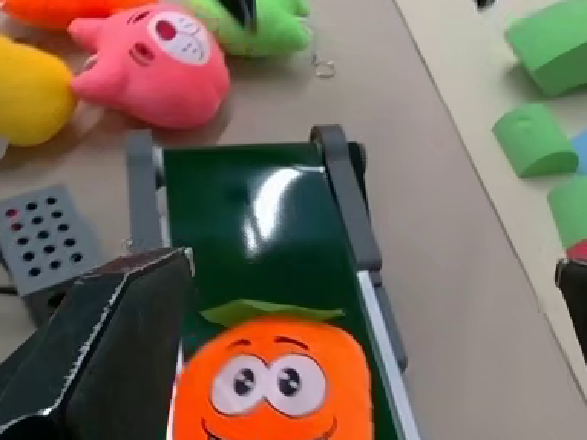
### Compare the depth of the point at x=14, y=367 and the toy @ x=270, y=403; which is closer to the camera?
The point at x=14, y=367.

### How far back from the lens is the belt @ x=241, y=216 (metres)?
Approximately 0.28m.

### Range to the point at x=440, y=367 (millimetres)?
Approximately 312mm.

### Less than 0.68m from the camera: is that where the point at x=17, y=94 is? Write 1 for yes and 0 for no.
1

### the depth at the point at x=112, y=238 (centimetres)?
Approximately 33cm.

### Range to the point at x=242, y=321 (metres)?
Approximately 0.21m.

